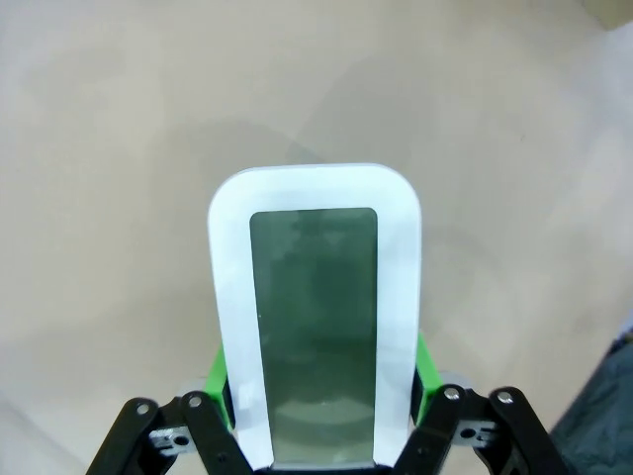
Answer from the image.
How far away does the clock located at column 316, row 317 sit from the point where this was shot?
About 11 cm.
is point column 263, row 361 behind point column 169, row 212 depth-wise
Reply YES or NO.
NO.
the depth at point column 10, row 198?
About 18 cm.
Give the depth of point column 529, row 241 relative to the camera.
About 19 cm.
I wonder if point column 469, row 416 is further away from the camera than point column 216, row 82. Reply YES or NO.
NO.
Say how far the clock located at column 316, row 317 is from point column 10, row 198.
About 23 cm.
